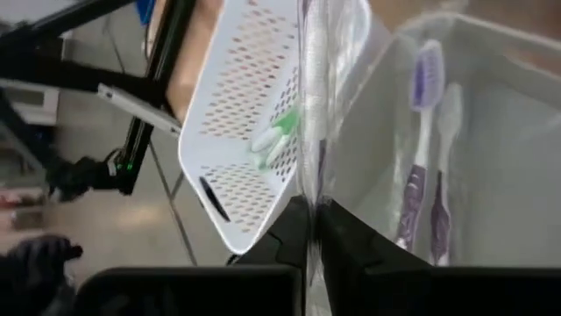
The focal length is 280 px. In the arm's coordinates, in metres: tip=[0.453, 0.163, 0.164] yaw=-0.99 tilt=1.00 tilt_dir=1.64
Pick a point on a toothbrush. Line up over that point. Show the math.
Toothbrush: at (450, 108)
Going straight down, the gripper lands at: (455, 196)
Error right in the picture ≈ 0.001 m
Error up in the picture ≈ 0.058 m
Picture right, in the arm's axes = (cos(yaw), sin(yaw)) = (cos(-0.99), sin(-0.99)) = (0.549, -0.836)
Picture up, in the arm's axes = (-sin(yaw), cos(yaw)) = (0.836, 0.549)
Move = error right × picture right + error up × picture up = 0.001 × (0.549, -0.836) + 0.058 × (0.836, 0.549) = (0.049, 0.031) m
New position = tip + move = (0.453, 0.163) + (0.049, 0.031) = (0.502, 0.194) m
Distance to move = √(0.049² + 0.031²) = 0.058 m
Lined up to begin with (within 0.02 m)? 0.058 ≥ 0.02, so no
